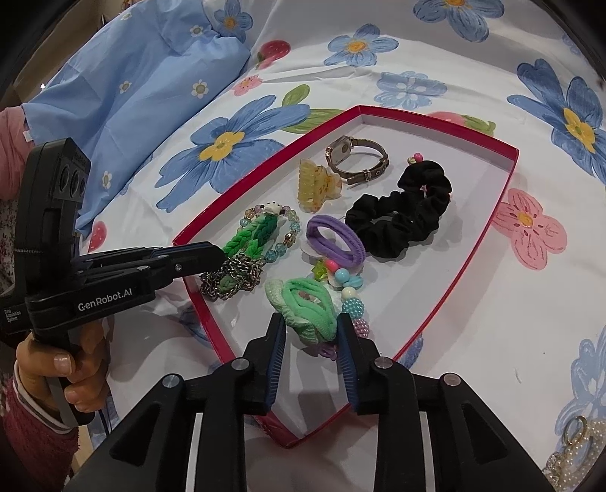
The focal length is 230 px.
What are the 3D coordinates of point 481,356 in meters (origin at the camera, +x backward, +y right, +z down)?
(-0.097, 0.100, 0.055)

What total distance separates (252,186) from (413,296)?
190 millimetres

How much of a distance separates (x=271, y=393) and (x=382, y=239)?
0.112m

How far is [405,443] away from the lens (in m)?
0.042

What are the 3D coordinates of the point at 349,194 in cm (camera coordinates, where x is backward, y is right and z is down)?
(-20.0, 3.7, -5.8)

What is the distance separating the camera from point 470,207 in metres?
0.149

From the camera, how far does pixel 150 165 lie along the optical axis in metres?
0.395

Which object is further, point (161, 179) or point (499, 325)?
point (161, 179)

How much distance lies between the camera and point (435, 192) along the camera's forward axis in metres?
0.136

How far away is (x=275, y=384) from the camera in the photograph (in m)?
0.082

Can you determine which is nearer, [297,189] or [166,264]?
[166,264]

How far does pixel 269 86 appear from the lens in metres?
0.381

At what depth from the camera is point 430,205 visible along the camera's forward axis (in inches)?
5.30

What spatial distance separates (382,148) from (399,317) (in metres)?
0.167

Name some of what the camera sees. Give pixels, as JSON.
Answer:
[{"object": "mint-green fabric hair tie", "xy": [309, 309]}]

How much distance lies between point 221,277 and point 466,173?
233 mm

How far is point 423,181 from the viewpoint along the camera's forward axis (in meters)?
0.147

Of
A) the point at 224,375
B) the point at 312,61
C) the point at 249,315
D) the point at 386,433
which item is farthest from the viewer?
the point at 312,61
